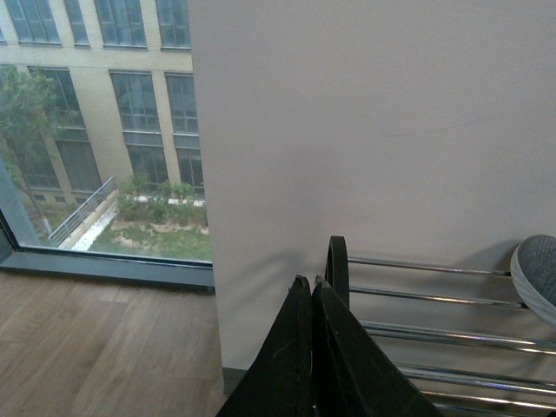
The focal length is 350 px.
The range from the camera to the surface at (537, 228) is 18.8 inches.
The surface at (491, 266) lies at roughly 20.3 inches from the camera.
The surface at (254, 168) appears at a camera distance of 18.9 inches.
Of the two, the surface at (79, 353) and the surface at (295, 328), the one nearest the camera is the surface at (295, 328).
